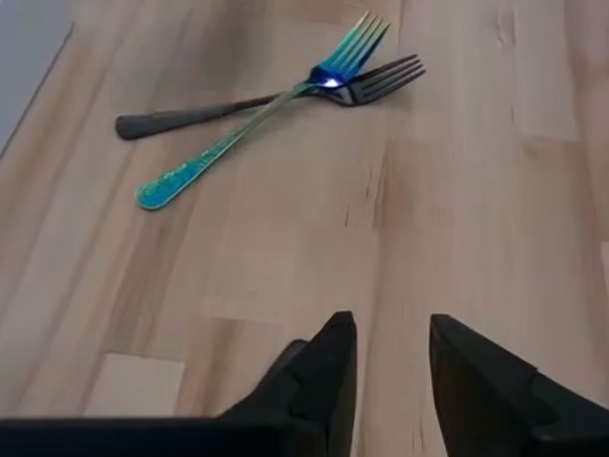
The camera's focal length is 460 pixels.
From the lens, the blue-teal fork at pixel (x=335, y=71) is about 12.5 in away.
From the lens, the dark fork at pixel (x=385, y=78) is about 12.7 in away.
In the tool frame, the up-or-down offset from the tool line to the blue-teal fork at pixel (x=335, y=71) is 2.8 in up.
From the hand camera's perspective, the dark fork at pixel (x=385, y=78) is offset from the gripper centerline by 2.6 in up.
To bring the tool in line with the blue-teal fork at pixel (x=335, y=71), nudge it left.
